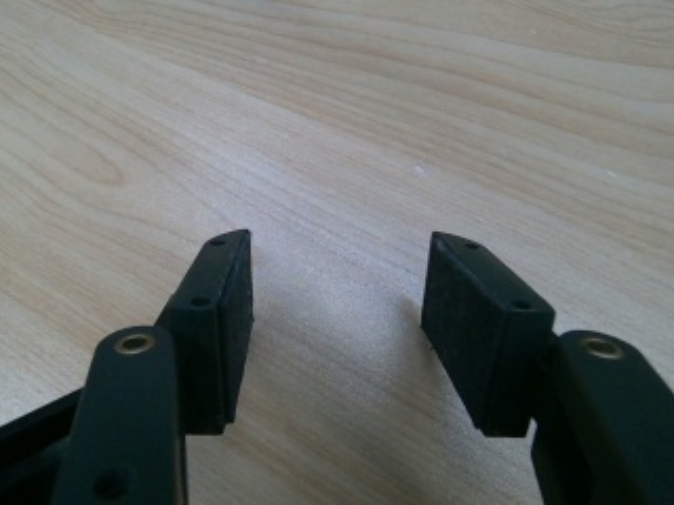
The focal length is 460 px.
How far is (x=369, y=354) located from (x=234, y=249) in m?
0.042

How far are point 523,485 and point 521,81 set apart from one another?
0.394ft

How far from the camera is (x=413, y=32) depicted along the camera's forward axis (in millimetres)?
163

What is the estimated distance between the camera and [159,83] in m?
0.147

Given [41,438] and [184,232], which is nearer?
[41,438]

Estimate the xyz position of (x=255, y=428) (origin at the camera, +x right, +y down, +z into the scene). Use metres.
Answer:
(-0.018, 0.039, 0.100)

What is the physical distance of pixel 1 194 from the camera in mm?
124

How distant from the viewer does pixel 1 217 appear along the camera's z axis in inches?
4.75

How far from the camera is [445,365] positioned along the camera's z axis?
0.103 m

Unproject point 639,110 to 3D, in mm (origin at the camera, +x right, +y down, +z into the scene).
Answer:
(94, -44, 149)

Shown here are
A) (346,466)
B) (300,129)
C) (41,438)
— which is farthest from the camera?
(300,129)

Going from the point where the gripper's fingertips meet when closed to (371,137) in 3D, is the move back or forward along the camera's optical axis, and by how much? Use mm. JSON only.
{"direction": "forward", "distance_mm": 27}

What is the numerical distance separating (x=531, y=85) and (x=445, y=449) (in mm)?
117

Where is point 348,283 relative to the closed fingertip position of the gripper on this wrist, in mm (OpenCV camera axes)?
(3, 1, 4)

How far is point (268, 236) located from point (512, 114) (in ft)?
0.282

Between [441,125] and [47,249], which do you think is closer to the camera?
[47,249]

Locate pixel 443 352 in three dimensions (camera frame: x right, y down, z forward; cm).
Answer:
(2.4, 2.3, 10.5)

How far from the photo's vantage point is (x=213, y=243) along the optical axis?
92 millimetres

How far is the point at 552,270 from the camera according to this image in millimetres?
121

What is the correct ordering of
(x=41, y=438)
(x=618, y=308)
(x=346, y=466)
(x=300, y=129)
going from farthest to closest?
(x=300, y=129), (x=618, y=308), (x=346, y=466), (x=41, y=438)

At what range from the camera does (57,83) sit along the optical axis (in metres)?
0.145

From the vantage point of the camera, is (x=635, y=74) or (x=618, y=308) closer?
(x=618, y=308)

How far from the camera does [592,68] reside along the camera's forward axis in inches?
6.19

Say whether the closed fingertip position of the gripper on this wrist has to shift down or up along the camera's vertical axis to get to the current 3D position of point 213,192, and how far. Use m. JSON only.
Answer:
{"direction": "up", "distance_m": 0.024}

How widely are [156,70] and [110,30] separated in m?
0.030

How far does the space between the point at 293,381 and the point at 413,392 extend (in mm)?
27

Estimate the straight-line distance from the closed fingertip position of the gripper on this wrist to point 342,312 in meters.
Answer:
0.008
